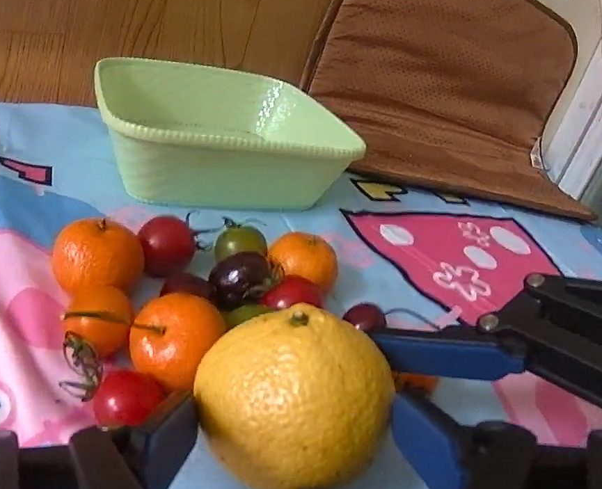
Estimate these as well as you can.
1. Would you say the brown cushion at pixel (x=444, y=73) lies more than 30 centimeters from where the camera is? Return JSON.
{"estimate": true}
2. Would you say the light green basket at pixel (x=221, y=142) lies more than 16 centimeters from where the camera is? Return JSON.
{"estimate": true}
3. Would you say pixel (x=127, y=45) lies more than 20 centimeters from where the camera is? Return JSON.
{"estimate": true}
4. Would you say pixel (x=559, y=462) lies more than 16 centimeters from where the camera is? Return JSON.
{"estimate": false}
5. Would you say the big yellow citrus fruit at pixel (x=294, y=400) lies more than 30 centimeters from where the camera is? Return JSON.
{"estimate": false}
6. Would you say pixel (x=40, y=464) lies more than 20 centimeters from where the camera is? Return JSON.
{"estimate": false}
